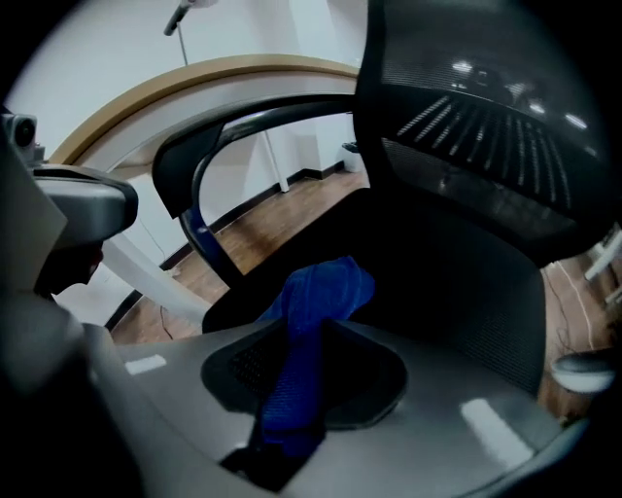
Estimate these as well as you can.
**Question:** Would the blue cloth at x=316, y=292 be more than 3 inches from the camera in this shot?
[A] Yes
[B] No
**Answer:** A

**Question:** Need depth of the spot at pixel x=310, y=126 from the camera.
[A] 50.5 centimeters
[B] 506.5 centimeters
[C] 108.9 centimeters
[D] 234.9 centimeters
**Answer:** C

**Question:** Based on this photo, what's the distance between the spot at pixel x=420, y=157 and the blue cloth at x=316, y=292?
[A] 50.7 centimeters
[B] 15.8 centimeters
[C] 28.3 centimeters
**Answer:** C

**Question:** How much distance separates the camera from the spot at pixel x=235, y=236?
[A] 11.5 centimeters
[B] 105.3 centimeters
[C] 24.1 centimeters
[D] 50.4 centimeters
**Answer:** B

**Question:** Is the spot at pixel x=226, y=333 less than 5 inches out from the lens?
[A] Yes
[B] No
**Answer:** A

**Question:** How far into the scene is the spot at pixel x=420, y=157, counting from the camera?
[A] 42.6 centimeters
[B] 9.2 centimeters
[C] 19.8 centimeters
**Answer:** C

